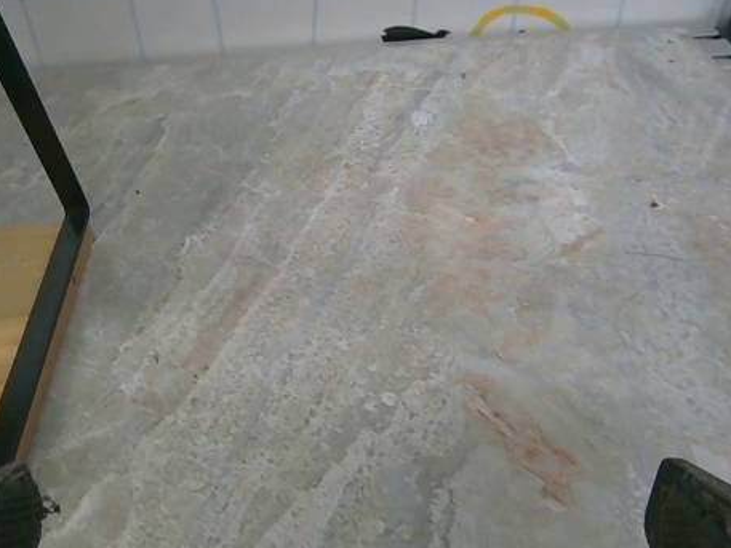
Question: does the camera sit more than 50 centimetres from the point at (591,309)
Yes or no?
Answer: no

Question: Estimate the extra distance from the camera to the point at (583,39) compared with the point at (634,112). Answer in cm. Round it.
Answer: 7 centimetres

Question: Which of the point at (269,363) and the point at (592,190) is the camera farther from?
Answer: the point at (592,190)

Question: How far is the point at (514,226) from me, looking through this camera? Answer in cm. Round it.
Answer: 30 centimetres

